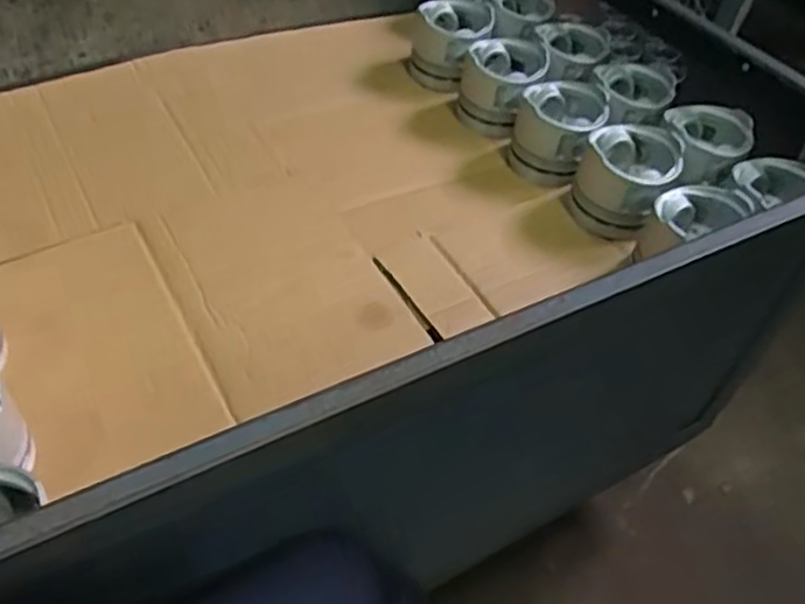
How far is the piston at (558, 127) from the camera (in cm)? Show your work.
Opposite edges: (557, 81), (557, 185)
Actual size ≈ 12.8 cm
Apparent size = 185 - 81 = 104 px
Focal length ≈ 740 px
Distance = focal length * actual size / apparent size = 740 * 12.8 / 104 = 91.1 cm
